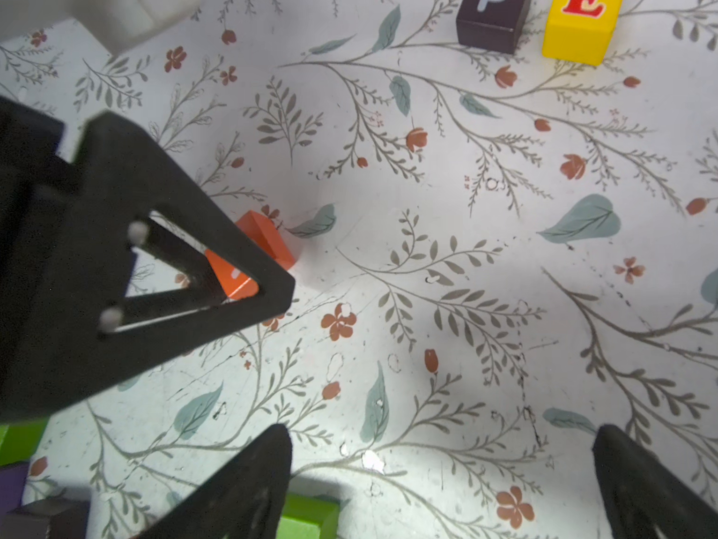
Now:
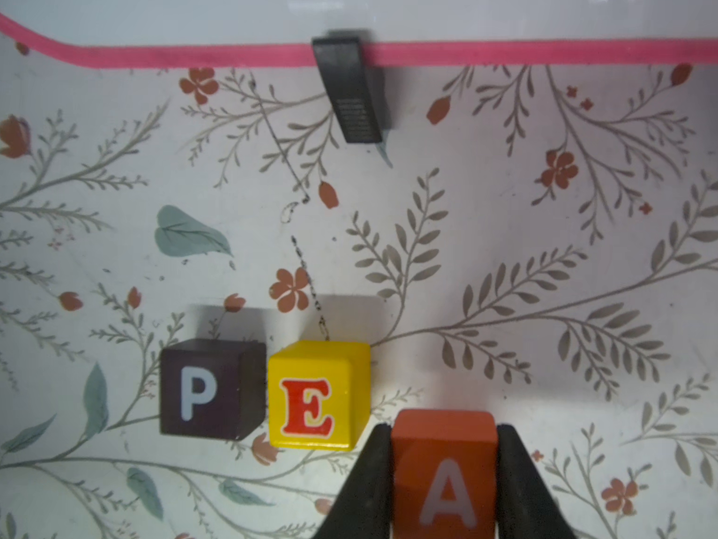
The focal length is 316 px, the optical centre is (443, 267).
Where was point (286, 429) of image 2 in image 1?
[566, 9]
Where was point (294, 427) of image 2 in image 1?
[572, 8]
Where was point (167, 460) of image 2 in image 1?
[425, 75]
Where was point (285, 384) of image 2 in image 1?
out of view
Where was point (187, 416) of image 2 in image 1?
[481, 9]
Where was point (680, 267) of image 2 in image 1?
out of view
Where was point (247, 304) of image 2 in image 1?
out of view
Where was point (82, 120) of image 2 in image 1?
out of view
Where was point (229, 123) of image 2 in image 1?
out of view
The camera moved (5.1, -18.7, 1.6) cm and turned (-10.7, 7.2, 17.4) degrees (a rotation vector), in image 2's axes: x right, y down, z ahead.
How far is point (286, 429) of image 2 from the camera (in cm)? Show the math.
In image 1: (566, 9)
Lens distortion: small, but non-square pixels can throw off triangulation
Estimated depth ≈ 10.3 cm
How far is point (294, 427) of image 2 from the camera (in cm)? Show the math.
In image 1: (572, 8)
Lens distortion: small, but non-square pixels can throw off triangulation
Estimated depth ≈ 10.3 cm
